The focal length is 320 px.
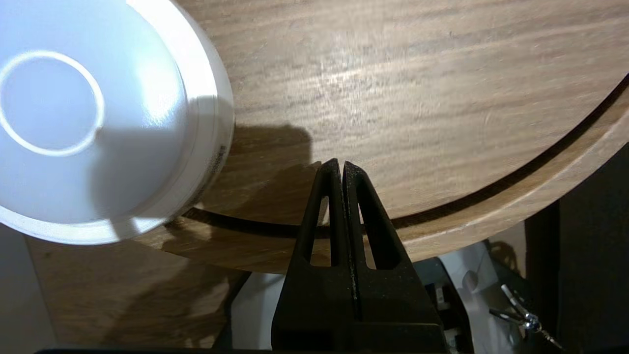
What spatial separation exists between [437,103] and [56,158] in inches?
5.33

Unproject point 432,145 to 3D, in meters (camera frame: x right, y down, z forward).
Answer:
(0.053, -0.015, 0.142)

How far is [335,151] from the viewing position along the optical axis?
14.0cm

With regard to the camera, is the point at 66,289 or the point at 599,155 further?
the point at 66,289

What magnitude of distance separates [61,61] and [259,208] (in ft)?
0.280

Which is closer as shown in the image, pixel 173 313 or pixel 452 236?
pixel 452 236

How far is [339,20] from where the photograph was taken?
0.132 metres

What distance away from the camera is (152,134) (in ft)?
0.267

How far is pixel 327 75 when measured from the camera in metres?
0.135

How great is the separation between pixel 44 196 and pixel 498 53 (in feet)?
0.556

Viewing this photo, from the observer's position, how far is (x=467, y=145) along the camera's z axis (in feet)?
0.469

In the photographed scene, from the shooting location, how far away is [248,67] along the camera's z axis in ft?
0.433

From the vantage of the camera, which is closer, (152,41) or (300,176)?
(152,41)

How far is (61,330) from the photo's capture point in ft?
2.656

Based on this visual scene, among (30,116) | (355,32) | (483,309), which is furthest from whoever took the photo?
(483,309)

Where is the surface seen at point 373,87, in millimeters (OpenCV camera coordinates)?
(26, -40, 136)

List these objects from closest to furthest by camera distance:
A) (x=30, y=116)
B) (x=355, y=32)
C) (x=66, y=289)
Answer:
(x=30, y=116) < (x=355, y=32) < (x=66, y=289)

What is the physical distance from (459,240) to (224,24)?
5.32 inches

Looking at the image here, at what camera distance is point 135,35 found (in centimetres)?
7.7

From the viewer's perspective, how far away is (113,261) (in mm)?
801

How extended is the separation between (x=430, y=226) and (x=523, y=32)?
9.3cm

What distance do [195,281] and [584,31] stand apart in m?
0.864

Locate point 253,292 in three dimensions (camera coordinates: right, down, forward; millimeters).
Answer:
(-96, 181, 512)
